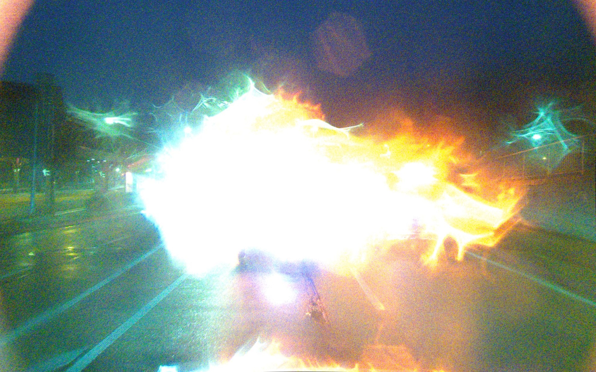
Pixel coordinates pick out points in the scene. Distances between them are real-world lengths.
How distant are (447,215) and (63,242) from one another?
9378mm

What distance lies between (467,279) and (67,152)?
62.3 ft

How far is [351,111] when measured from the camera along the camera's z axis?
181ft

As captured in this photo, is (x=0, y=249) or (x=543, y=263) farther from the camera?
(x=0, y=249)

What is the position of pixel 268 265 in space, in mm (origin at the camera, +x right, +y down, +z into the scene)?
(-655, 1479, 9424)

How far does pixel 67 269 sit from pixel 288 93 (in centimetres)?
4736

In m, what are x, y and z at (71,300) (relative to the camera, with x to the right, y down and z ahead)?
(-3.03, 1.46, 6.55)

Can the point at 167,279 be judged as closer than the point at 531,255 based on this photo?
Yes

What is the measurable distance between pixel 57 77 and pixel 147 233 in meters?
6.78

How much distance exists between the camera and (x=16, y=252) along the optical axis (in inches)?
432

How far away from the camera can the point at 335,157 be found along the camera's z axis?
55.7 meters

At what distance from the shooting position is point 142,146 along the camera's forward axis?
43.2 m

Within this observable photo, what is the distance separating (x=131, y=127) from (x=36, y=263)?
40.8m

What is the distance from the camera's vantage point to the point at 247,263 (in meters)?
9.48

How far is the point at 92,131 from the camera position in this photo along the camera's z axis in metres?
28.2

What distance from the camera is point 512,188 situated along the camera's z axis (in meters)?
18.7

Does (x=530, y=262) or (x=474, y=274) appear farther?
(x=530, y=262)

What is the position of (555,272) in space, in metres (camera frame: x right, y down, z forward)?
(4.15, 1.41, 8.24)

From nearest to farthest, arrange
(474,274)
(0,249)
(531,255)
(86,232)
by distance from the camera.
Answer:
(474,274), (531,255), (0,249), (86,232)

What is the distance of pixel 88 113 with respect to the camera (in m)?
37.8

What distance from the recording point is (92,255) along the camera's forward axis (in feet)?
33.8

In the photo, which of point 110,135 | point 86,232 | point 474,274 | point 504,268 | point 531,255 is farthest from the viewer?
point 110,135

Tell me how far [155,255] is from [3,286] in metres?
3.31
